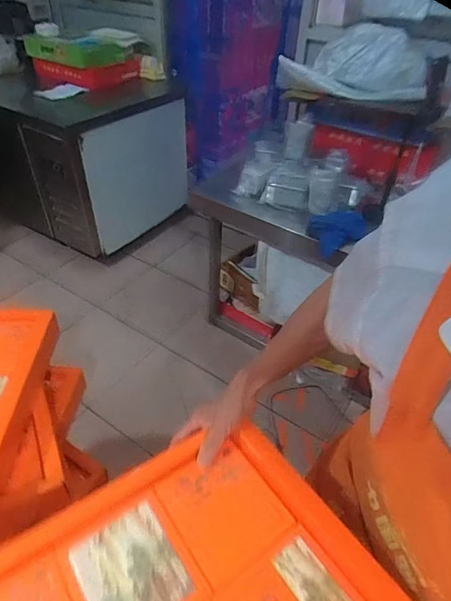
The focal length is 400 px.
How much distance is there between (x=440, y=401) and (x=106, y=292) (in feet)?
6.724

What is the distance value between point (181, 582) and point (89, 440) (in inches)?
48.17

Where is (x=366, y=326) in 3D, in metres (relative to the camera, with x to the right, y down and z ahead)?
(0.095, 0.017, 0.268)

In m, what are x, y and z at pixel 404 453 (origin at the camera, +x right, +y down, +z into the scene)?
(0.121, 0.103, 0.268)

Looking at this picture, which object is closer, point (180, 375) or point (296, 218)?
point (296, 218)

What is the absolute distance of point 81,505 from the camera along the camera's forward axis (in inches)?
17.02

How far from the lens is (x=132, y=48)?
85.17 inches

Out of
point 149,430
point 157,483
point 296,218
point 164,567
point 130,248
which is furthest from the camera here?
point 130,248

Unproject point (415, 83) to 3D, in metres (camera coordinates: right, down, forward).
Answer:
(0.655, -0.748, 1.367)

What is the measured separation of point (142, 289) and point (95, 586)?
1827mm

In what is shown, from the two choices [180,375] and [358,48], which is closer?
[358,48]

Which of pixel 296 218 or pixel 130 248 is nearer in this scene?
pixel 296 218

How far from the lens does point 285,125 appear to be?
1433 millimetres

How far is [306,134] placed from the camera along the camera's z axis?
1.471 meters

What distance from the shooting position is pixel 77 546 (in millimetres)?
407

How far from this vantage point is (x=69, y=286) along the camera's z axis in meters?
2.119

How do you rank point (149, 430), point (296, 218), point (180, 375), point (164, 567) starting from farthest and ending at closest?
1. point (180, 375)
2. point (149, 430)
3. point (296, 218)
4. point (164, 567)

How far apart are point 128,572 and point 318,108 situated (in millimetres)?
1496

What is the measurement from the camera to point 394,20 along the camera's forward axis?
1296mm

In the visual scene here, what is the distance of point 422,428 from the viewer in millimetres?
242

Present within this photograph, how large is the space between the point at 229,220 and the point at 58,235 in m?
1.317

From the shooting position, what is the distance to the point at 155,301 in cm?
215.1

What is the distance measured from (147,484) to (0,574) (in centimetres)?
15.5
